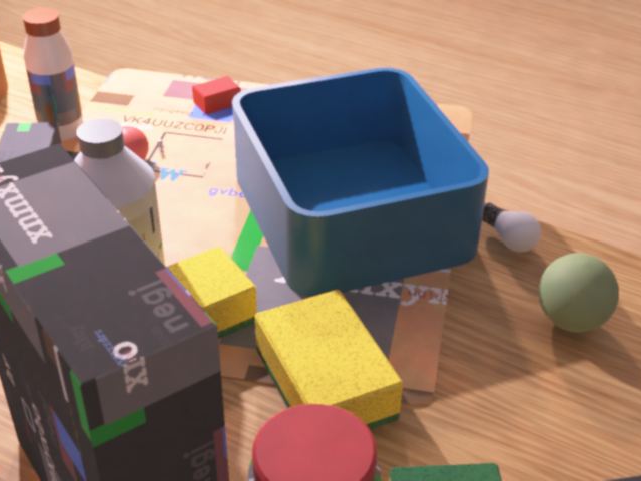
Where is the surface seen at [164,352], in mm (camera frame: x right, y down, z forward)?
(-64, 46, 399)

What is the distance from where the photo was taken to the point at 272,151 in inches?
33.59

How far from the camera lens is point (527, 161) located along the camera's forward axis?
1963 millimetres

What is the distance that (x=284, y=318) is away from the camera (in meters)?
0.654

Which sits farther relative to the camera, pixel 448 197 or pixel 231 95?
pixel 231 95

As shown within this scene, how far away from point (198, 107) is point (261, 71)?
1.336 metres

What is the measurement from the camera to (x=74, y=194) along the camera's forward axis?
47.9 cm

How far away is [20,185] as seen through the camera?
0.485 meters

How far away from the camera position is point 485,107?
212.7cm

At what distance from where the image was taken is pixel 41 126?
82.8 cm

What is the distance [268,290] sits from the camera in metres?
0.729

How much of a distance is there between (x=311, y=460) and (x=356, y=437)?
2.6 centimetres

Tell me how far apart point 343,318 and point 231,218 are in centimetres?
18.3

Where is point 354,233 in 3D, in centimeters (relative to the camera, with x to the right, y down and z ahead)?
(2.4, -0.5, 69.5)

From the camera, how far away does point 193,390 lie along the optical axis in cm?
42.3

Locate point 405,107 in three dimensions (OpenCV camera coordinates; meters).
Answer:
(0.075, -0.117, 0.847)

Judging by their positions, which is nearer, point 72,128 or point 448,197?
point 448,197

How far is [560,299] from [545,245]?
0.116 meters

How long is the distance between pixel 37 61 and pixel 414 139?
1.095ft

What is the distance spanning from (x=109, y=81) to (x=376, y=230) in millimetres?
400
